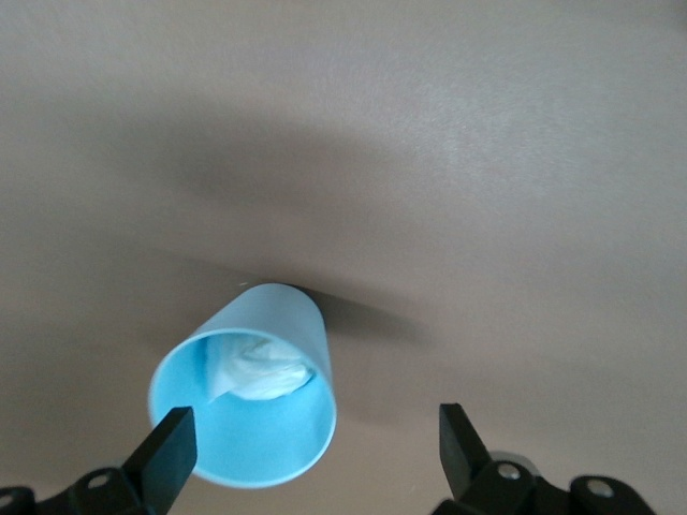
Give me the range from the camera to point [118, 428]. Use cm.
approximately 26.5 cm

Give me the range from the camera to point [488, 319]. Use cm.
approximately 23.4 cm

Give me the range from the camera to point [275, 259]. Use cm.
approximately 22.8 cm

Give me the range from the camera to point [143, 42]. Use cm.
approximately 20.0 cm

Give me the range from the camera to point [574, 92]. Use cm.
approximately 19.9 cm

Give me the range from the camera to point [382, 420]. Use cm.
approximately 25.5 cm

